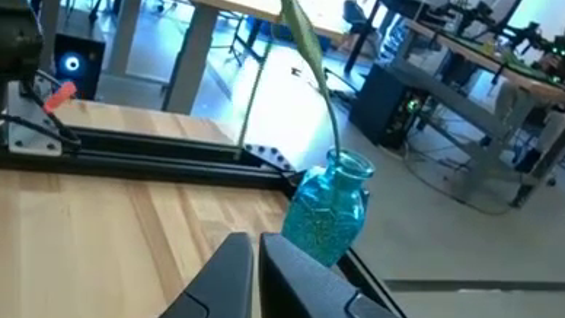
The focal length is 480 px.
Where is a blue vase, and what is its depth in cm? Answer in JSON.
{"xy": [326, 212], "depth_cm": 42.5}
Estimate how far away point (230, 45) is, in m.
4.346
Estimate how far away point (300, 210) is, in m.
0.438
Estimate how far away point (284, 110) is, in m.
3.395
